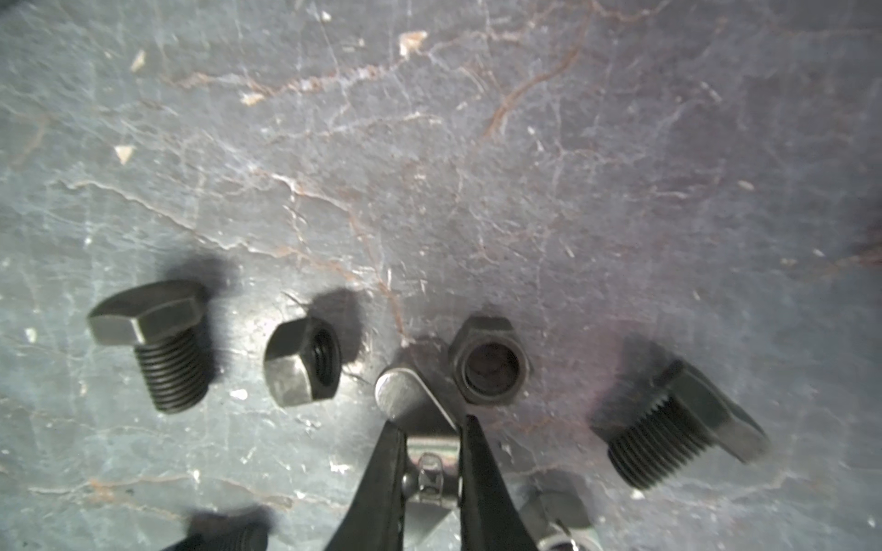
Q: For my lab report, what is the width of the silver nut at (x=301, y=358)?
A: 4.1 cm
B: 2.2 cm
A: B: 2.2 cm
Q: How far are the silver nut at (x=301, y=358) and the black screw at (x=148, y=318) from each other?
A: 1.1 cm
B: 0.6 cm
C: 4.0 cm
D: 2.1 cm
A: C: 4.0 cm
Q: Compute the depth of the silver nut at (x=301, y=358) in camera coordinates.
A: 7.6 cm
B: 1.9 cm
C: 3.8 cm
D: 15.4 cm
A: A: 7.6 cm
